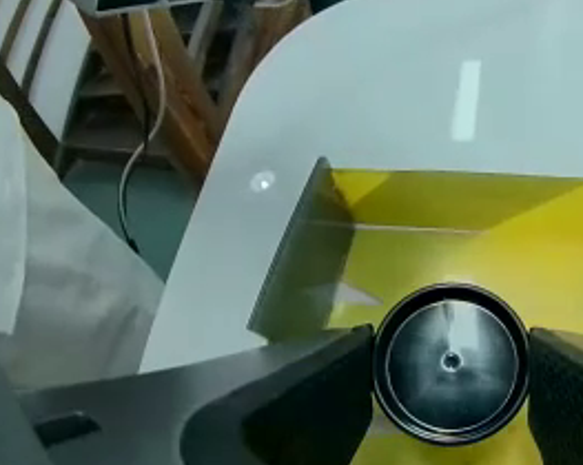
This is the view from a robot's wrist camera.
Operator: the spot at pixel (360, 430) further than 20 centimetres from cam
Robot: no
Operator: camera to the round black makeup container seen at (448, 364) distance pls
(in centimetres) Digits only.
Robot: 10.0
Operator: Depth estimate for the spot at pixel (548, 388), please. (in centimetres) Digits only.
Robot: 6.9
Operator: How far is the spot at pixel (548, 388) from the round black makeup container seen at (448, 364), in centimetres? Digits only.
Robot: 3.5
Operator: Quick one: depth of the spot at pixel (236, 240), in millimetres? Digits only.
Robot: 226
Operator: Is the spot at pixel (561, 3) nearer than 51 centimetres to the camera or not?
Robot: yes
